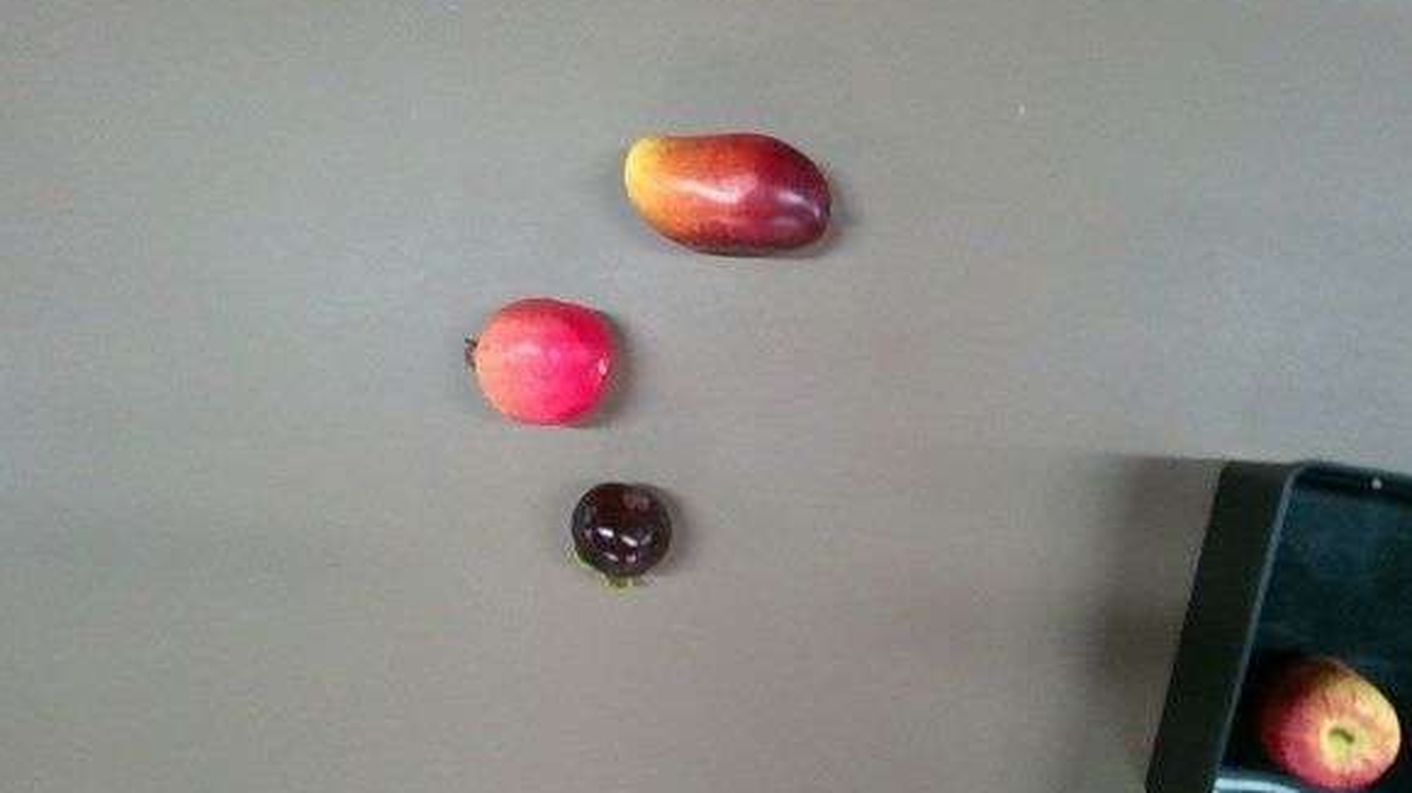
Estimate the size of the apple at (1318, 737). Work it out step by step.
Real size ≈ 6.8 cm
Endpoints: (1288, 772), (1368, 681)
Size in pixels = √((1368 − 1288)² + (772 − 681)²) = 121 px
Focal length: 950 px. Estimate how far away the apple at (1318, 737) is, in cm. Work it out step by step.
Depth = focal length × real size / size in pixels = 950 × 6.8 / 121 = 53.4 cm
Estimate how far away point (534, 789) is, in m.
0.646
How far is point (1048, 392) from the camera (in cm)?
57.6
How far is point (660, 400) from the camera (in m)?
0.600
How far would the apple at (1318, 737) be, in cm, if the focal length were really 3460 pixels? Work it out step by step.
Depth = focal length × real size / size in pixels = 3460 × 6.8 / 121 = 194.4 cm
